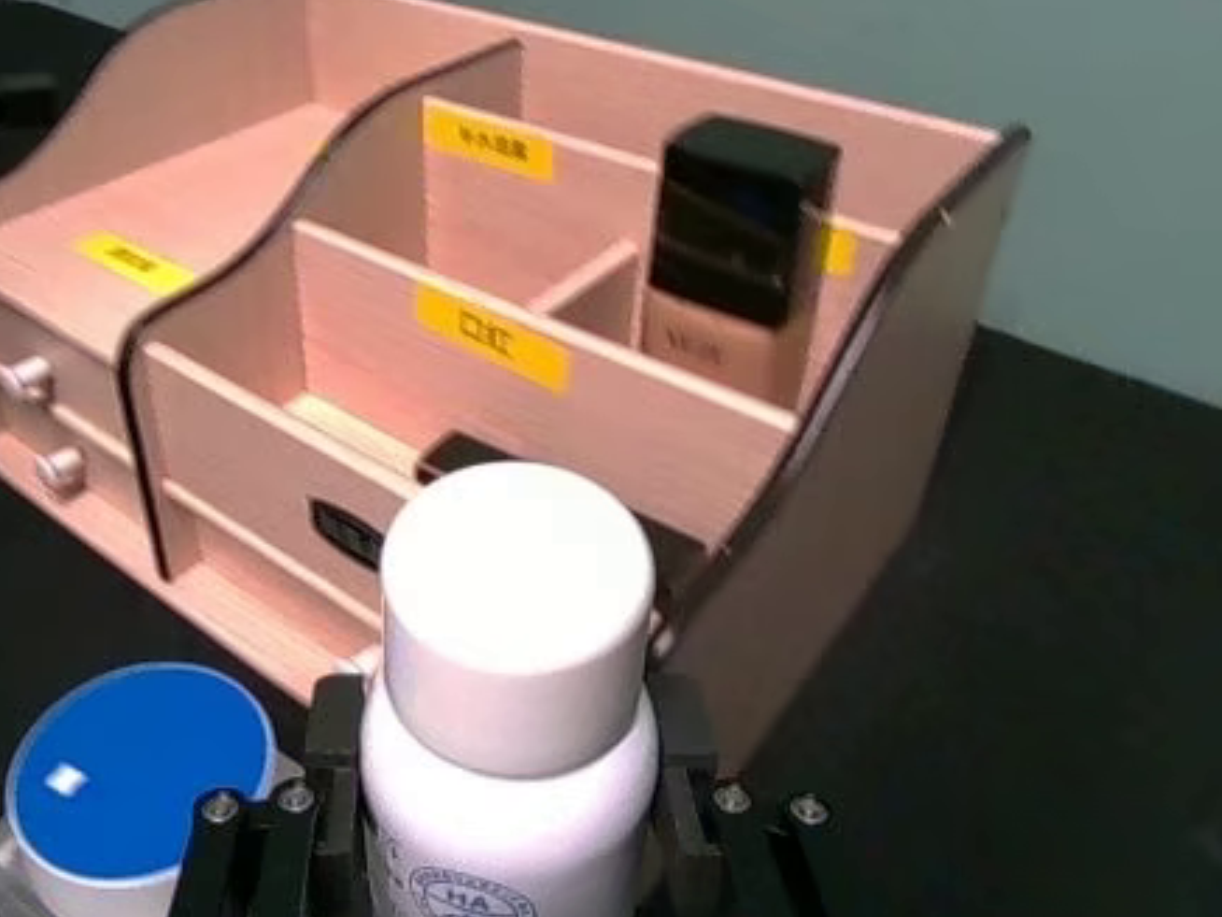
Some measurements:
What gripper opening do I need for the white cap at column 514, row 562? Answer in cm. 3.1 centimetres
